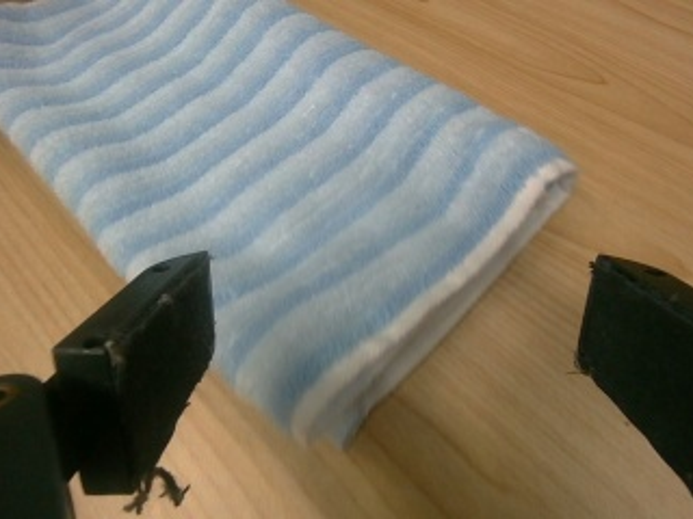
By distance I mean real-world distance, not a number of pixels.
the point at (40, 52) / the point at (176, 83) distance	3.0 in.
the point at (492, 321) camera depth	6.1 in.
the point at (548, 431)–the point at (492, 321) distance	1.5 in.
real distance the point at (388, 472) to the point at (364, 111)	5.1 in.
camera depth of the point at (364, 111)	7.2 in.
the point at (388, 472) z distance from camera	5.4 in.
greater camera distance (the point at (629, 450), the point at (176, 83))	The point at (176, 83).
distance from camera to the point at (40, 52)	8.9 in.
